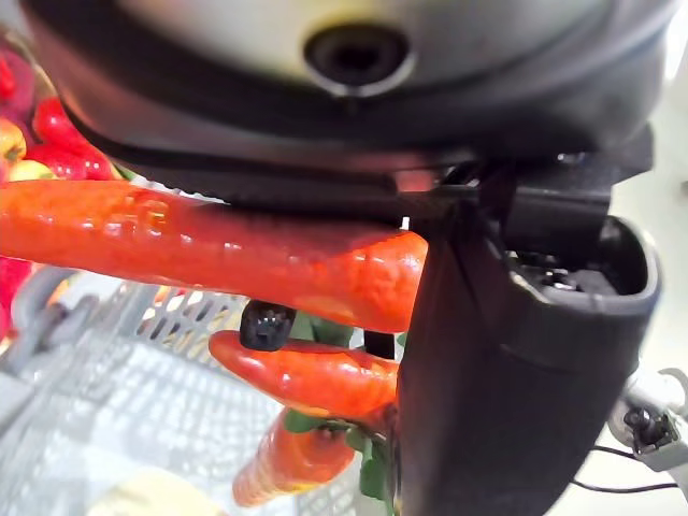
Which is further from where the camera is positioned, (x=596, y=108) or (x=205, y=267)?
(x=205, y=267)

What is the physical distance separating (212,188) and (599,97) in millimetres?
73

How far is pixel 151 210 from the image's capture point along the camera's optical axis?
3.65 inches

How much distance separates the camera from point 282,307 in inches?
3.95

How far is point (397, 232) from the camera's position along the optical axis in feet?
0.286

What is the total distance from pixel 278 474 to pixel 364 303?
13.9cm

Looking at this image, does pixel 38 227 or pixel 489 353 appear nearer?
pixel 489 353

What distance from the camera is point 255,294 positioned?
0.305 feet

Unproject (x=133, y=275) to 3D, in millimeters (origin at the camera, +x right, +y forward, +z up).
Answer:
(-67, 96, 0)

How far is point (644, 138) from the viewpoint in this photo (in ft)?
0.209

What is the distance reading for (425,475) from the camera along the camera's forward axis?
67 millimetres

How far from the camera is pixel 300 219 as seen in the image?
0.089 meters

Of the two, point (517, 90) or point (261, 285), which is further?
point (261, 285)

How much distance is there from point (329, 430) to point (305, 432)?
0.013 m

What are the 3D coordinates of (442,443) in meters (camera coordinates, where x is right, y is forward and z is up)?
(0.016, 0.061, -0.032)

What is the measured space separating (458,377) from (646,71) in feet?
0.179

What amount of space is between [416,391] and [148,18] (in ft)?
0.252

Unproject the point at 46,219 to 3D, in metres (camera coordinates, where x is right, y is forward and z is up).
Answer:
(-0.092, 0.094, 0.016)

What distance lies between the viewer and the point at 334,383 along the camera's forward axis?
11.2 cm

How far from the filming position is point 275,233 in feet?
0.290
